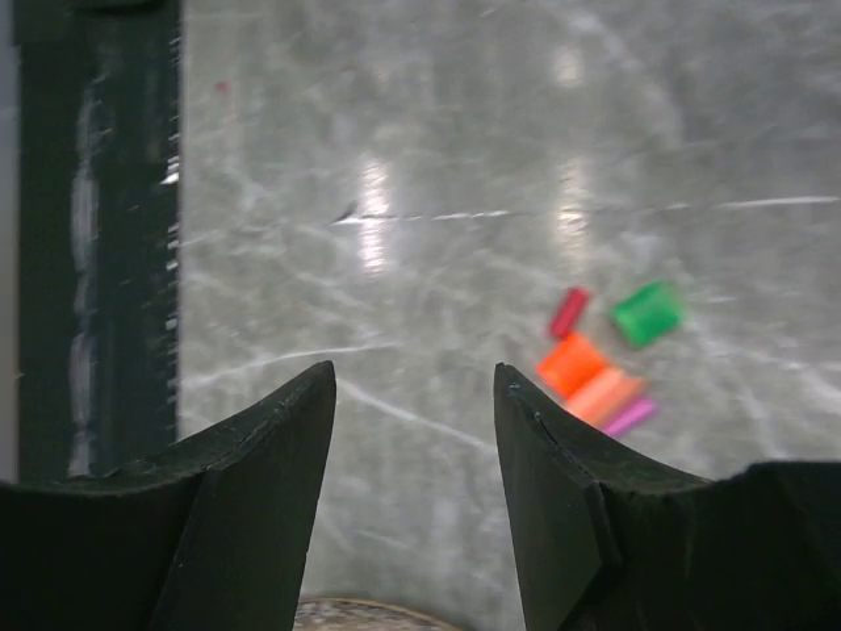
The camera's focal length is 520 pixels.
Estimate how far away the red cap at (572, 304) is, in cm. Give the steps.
Real size: about 3.1 cm
Endpoints: (557, 337), (581, 287)
Size in pixels = sqrt((581 - 557)^2 + (337 - 287)^2) = 55 px
Distance = focal length * real size / size in pixels = 520 * 3.1 / 55 = 29.3 cm
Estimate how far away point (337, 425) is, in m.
0.318
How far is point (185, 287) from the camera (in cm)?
33.7
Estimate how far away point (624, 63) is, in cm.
29.9
